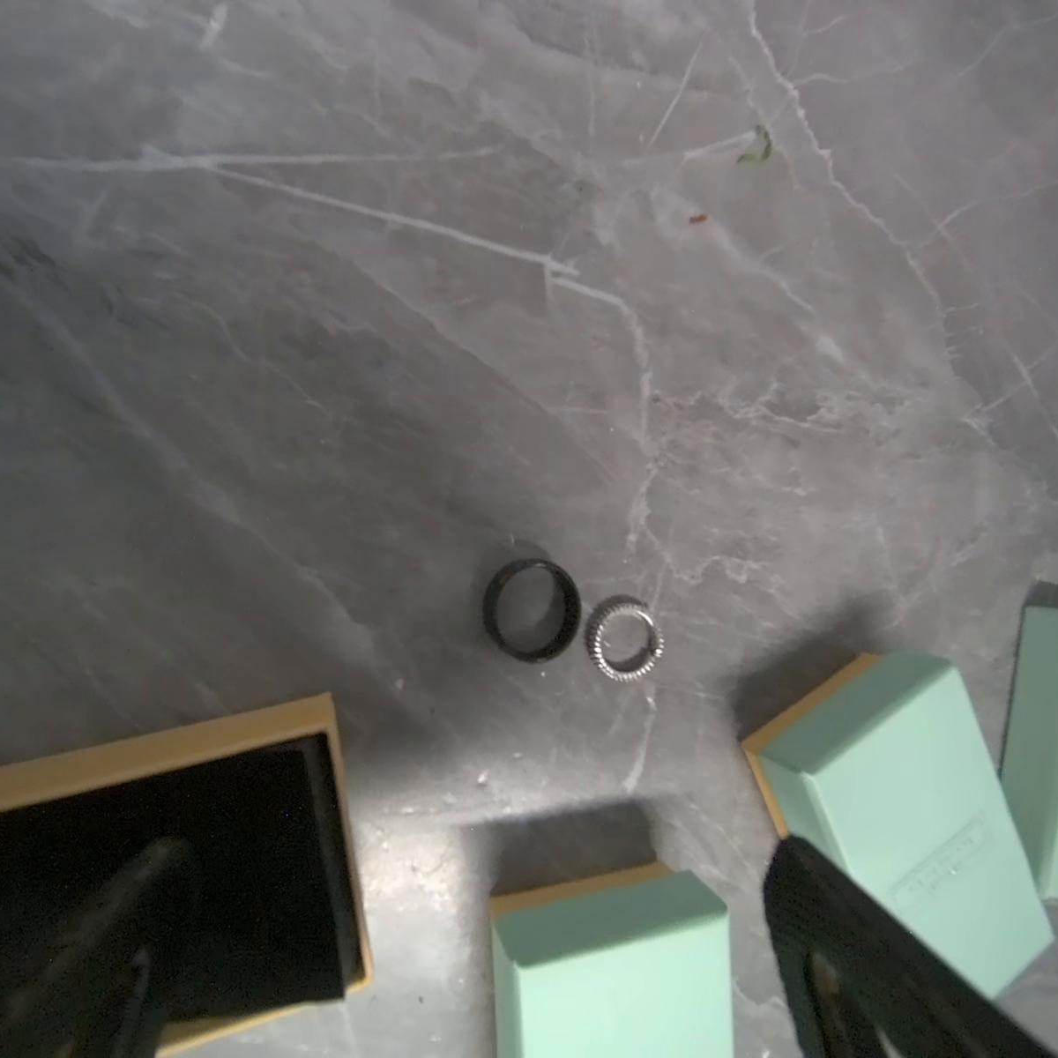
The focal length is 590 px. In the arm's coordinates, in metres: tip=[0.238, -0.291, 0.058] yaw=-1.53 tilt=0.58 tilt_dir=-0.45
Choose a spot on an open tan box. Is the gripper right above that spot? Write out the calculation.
Open tan box: pixel (85, 760)
Going straight down, the gripper lands at: (434, 768)
Gap right in the image ≈ -0.070 m
Gap up in the image ≈ 0.011 m
Image right, in the arm's axes = (cos(yaw), sin(yaw)) = (cos(-1.53), sin(-1.53)) = (0.041, -0.999)
Image up, in the arm's axes = (-sin(yaw), cos(yaw)) = (0.999, 0.041)
Move = gap right × image right + gap up × image up = -0.070 × (0.041, -0.999) + 0.011 × (0.999, 0.041) = (0.008, 0.070) m
Goal = tip + move = (0.238, -0.291) + (0.008, 0.070) = (0.246, -0.221) m
Length of the move = √(0.008² + 0.070²) = 0.070 m
Lined up (within 0.02 m)? 0.070 ≥ 0.02, so no
